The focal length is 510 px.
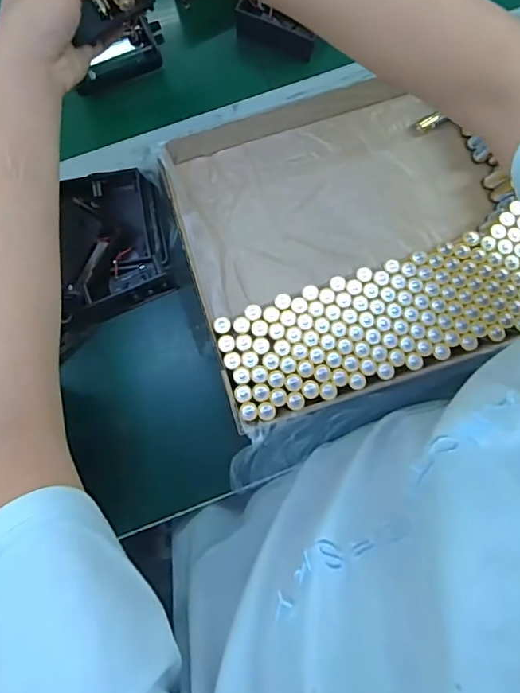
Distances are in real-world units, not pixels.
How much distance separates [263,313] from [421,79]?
213 millimetres

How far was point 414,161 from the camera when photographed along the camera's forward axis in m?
0.465

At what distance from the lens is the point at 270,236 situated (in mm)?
470

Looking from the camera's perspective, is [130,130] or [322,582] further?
[130,130]

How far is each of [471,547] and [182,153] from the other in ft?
1.235

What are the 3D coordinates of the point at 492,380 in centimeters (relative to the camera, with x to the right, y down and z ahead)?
(14.4, 1.6, 33.6)

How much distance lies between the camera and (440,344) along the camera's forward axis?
429 mm

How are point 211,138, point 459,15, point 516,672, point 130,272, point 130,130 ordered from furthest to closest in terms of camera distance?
point 130,130, point 211,138, point 130,272, point 459,15, point 516,672

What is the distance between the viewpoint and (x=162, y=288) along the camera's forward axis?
0.468 m

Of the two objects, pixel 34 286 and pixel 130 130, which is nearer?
pixel 34 286

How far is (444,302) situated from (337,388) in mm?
114

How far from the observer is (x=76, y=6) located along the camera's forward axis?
32.3cm

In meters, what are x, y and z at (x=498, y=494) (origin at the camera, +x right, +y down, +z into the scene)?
(0.105, 0.060, 0.250)

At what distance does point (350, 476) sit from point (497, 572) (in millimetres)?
143

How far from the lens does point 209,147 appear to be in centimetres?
45.9

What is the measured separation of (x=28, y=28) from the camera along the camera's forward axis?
0.307m

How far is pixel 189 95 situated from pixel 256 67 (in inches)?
3.19

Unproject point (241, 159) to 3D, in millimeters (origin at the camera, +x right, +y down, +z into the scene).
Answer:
(-18, -184, 464)

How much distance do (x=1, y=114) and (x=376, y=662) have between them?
36.0 centimetres

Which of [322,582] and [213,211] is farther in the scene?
[213,211]

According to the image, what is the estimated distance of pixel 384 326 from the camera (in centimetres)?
42.6

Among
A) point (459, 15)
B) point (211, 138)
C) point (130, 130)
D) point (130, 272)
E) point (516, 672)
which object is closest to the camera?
point (516, 672)

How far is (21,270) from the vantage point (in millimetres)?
314
